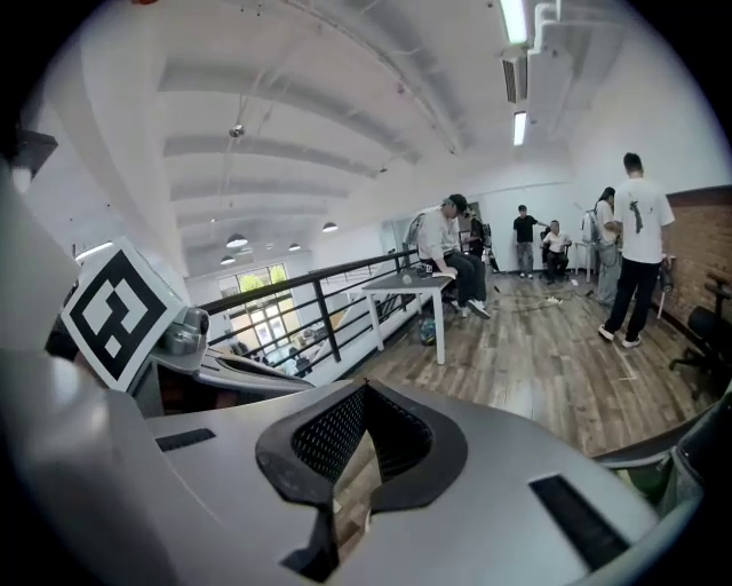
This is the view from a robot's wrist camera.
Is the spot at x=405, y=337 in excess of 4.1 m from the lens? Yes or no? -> No
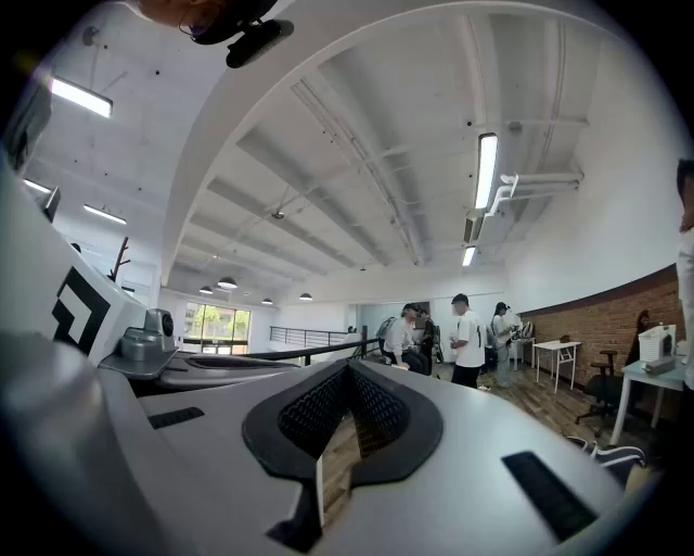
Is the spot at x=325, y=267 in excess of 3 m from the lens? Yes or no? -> Yes
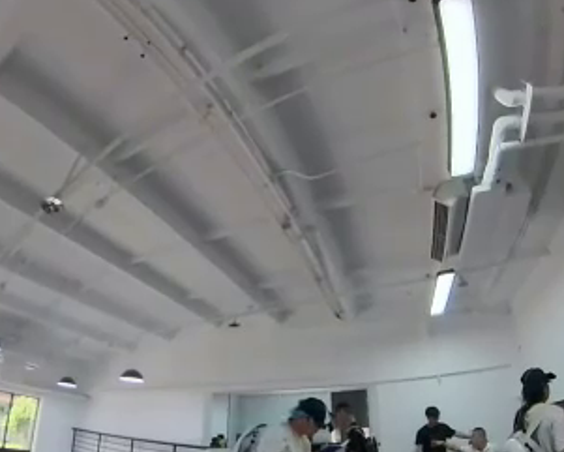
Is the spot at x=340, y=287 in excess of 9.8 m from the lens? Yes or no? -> No
